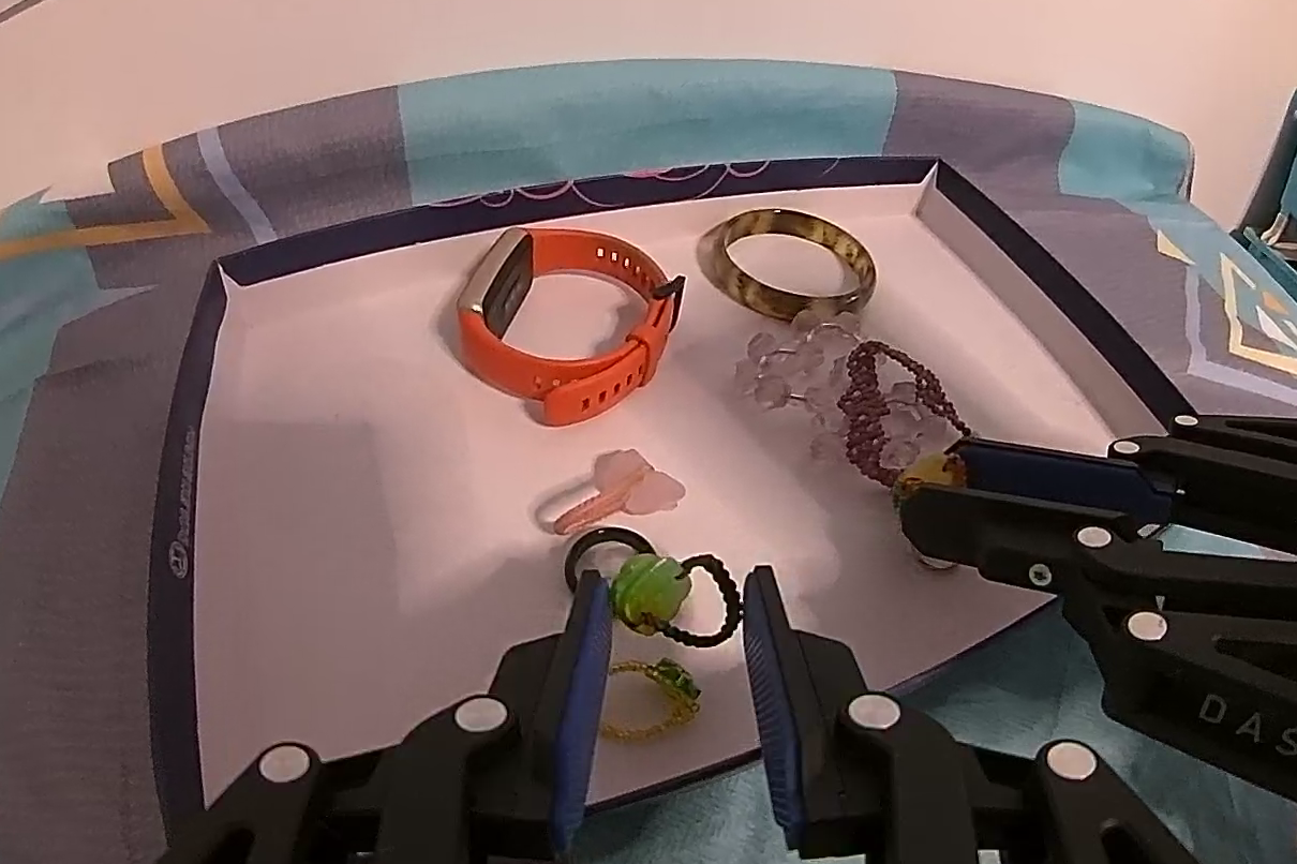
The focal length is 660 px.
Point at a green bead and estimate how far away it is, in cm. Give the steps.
Position in the image: (647, 592)
Edges: (626, 625), (668, 558)
Span in the image = sqrt((668 - 626)^2 + (625 - 558)^2) = 79 px
Real span: about 1.5 cm
Distance = focal length * real span / span in the image = 660 * 1.5 / 79 = 12.5 cm
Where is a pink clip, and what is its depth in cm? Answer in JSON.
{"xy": [624, 480], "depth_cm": 16.6}
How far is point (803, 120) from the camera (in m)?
0.308
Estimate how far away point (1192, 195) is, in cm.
51.3
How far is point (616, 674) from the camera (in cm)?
13.7
